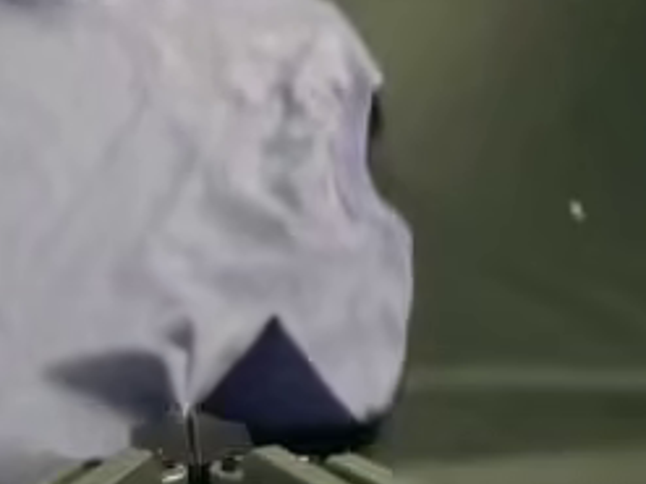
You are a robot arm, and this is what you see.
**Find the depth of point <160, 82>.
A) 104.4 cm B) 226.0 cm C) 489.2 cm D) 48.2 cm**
D

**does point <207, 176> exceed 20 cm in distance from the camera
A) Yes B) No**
A

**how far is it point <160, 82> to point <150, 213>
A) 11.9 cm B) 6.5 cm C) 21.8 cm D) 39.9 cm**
A

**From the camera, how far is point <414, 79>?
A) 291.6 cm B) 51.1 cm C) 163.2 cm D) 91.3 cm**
B

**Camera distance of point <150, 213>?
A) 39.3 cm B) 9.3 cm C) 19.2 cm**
A

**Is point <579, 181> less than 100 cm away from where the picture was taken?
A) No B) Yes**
B

